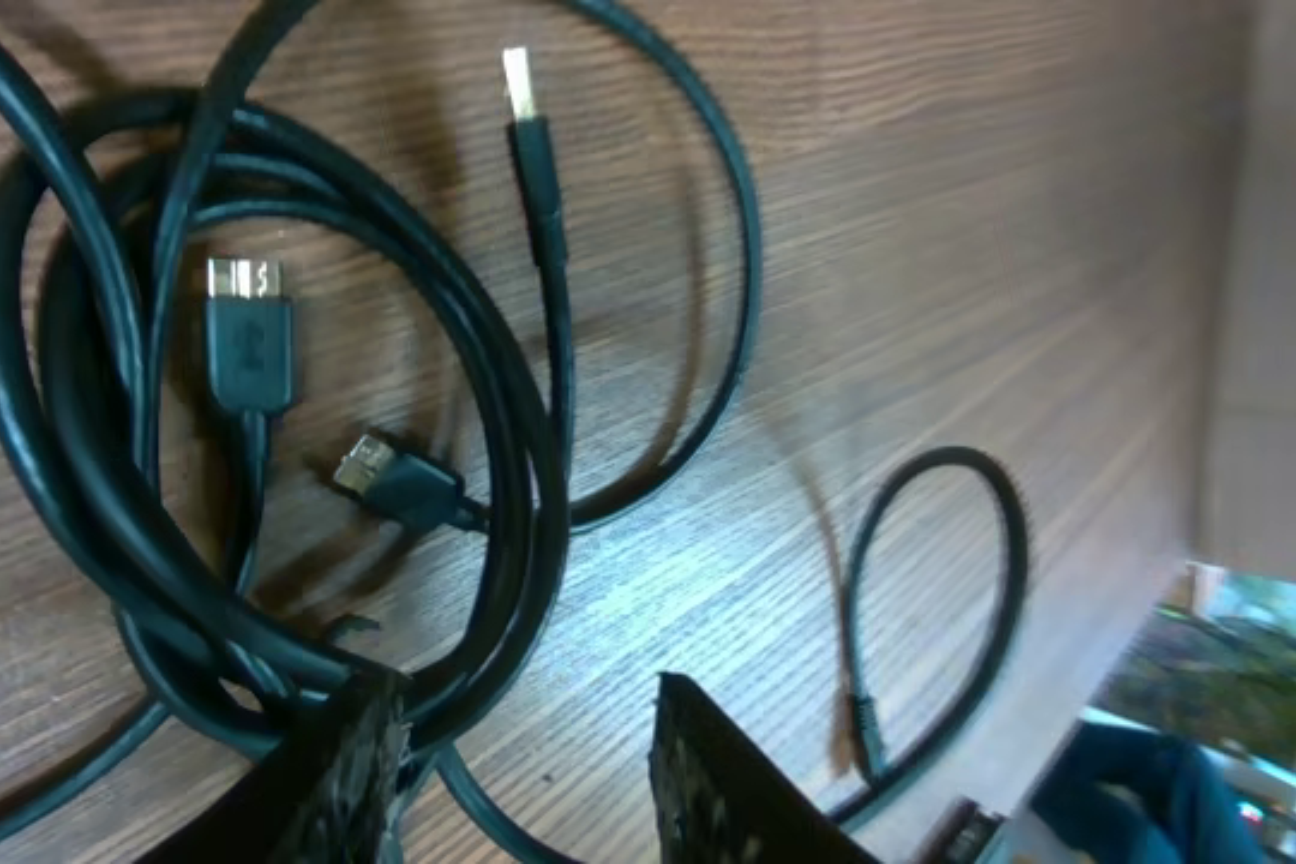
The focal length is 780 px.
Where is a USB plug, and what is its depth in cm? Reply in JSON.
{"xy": [253, 375], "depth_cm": 13.8}
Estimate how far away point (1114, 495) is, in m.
0.465
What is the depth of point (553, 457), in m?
0.160
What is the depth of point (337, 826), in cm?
7.0
